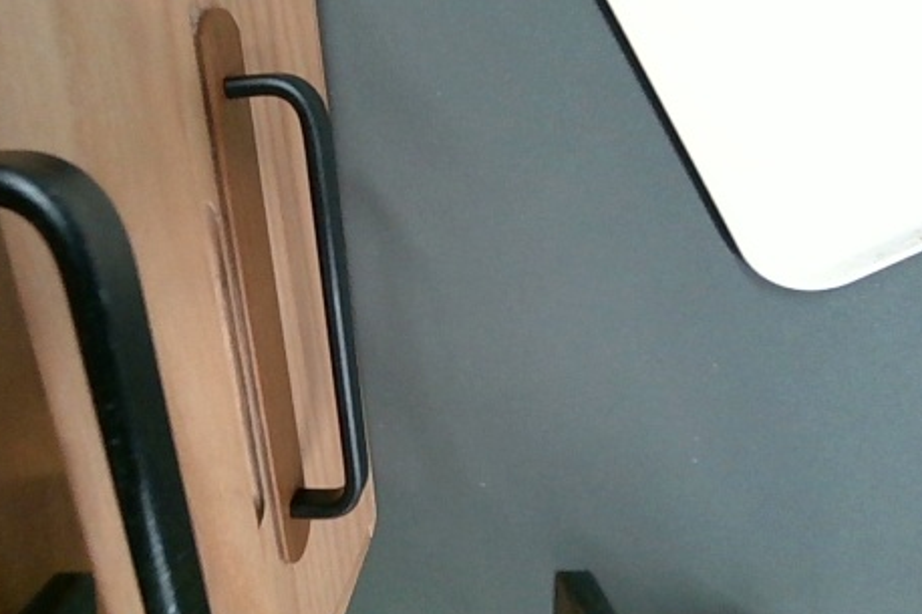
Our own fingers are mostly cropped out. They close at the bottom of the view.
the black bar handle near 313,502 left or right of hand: left
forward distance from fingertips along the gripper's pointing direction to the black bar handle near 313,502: 14.9cm
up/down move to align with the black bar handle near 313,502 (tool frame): down by 3.8cm
